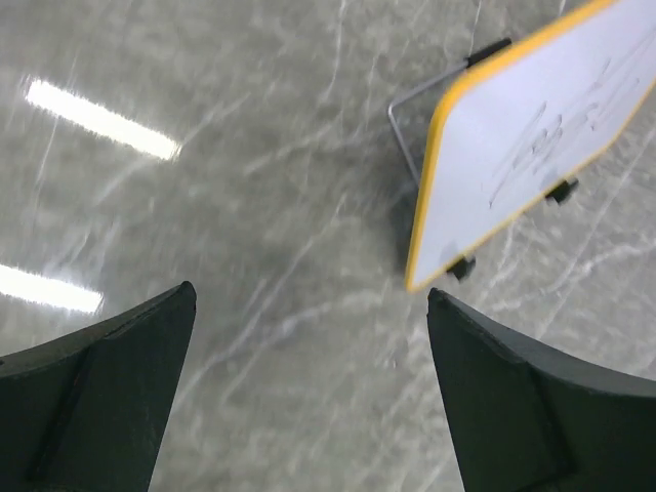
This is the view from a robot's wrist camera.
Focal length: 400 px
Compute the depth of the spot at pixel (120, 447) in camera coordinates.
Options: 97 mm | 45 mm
97 mm
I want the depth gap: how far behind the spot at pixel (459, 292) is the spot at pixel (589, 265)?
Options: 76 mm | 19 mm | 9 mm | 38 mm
76 mm
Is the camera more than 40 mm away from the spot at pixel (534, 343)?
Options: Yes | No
Yes
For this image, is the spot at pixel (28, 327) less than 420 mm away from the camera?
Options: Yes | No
Yes
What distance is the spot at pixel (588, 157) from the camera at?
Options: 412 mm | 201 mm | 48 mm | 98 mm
412 mm
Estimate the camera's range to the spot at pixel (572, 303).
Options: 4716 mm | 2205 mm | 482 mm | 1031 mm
482 mm
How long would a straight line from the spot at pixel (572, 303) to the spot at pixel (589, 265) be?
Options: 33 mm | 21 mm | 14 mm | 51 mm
51 mm
